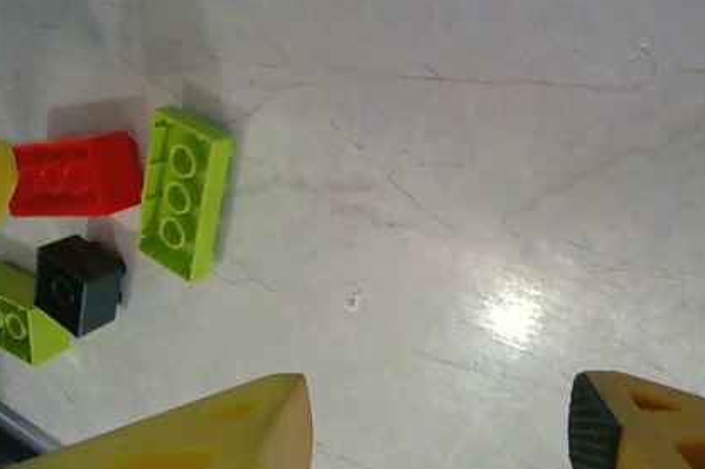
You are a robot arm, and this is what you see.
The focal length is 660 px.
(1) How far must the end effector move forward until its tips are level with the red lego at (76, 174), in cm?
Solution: Looks like 16.8 cm.
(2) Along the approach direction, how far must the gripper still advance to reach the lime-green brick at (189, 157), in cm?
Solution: It's 16.0 cm.
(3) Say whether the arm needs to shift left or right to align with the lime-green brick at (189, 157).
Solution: Left, as far as I can tell.
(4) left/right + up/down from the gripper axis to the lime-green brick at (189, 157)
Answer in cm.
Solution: Shift 9.5 cm to the left and 3.9 cm down.
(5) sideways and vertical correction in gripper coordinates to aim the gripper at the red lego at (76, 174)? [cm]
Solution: The in-plane displacement from the gripper axis to the red lego at (76, 174) amounts to 14.5 cm to the left and 5.1 cm down.
